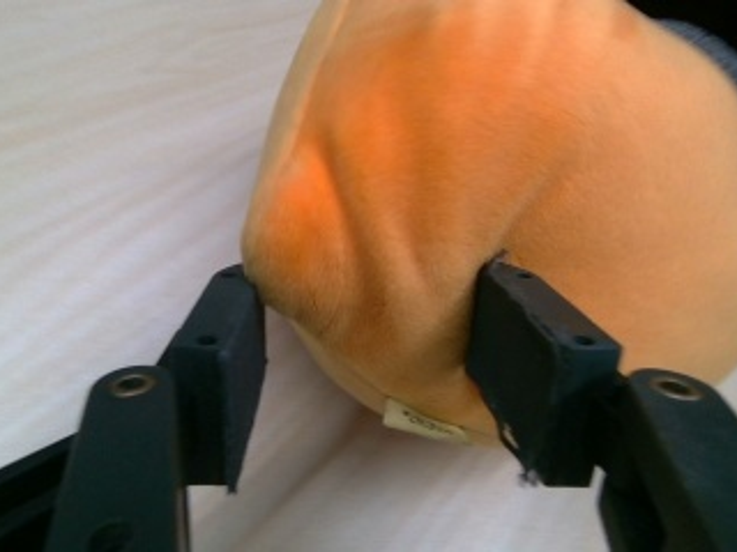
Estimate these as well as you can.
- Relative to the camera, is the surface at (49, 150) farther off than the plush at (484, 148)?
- yes
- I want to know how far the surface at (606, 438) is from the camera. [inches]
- 3.0 inches
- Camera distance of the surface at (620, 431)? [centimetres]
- 7.3 centimetres
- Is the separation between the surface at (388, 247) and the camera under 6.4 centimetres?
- no
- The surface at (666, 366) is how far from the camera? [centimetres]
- 11.8 centimetres
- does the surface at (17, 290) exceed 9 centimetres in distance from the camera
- yes
